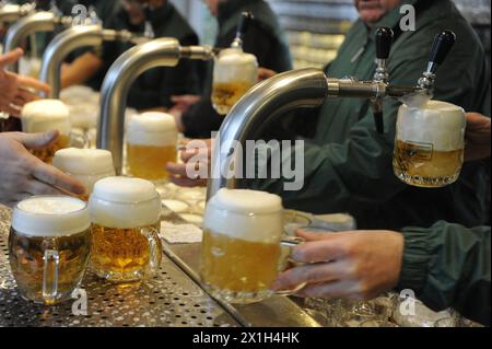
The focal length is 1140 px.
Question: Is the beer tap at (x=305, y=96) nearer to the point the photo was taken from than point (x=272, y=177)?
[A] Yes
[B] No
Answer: [A]

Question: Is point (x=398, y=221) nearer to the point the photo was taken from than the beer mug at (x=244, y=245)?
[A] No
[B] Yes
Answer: [A]

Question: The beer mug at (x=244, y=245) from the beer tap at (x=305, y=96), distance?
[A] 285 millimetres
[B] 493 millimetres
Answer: [A]

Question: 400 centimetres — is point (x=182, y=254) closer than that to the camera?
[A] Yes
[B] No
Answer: [A]

